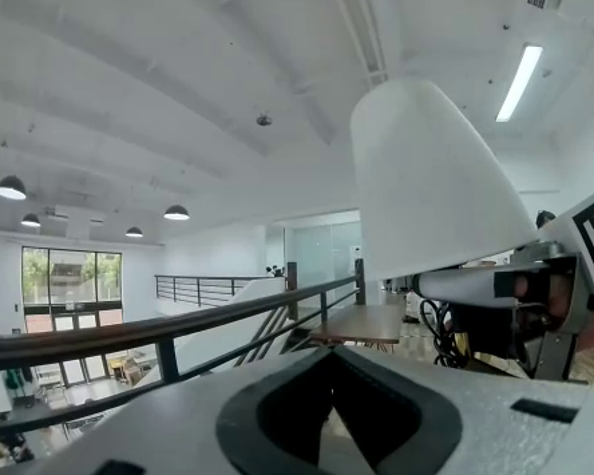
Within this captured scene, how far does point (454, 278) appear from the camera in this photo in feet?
0.425

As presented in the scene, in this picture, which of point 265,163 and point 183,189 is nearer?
point 265,163

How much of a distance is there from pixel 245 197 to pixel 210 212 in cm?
136.8

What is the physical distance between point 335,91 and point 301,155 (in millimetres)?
1698

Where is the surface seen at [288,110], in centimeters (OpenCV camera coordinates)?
(-20.1, -222.5, 325.3)

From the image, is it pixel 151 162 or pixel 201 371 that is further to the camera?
pixel 151 162

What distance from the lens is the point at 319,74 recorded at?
2.440 metres

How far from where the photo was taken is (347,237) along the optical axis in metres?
5.423

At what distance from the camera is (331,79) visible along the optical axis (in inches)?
98.81

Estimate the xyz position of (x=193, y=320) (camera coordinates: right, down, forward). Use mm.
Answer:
(-427, 329, 752)

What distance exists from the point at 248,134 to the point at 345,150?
6.682ft

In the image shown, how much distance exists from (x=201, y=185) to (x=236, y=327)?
4.468 metres

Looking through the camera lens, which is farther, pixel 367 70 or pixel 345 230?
pixel 345 230

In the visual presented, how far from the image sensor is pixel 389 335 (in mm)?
1141

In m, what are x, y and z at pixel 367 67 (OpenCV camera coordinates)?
(0.795, -2.139, 2.000)

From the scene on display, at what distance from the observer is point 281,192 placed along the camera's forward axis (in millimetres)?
4474

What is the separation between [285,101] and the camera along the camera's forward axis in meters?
3.029

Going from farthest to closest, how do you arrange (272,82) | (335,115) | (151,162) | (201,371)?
(151,162) → (335,115) → (272,82) → (201,371)

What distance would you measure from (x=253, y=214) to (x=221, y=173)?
1597mm

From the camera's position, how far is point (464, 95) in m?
2.048

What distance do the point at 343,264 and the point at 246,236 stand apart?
265.9cm

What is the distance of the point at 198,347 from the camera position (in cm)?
214.8

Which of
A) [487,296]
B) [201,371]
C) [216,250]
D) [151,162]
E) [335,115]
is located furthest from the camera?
[216,250]
